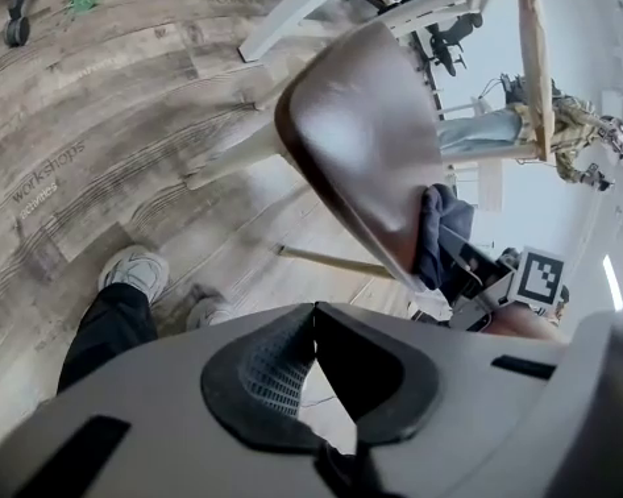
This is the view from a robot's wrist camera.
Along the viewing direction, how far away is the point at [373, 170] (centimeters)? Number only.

16.3

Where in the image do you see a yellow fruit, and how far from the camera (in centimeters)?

Not found

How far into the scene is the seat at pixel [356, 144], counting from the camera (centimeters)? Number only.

14.3

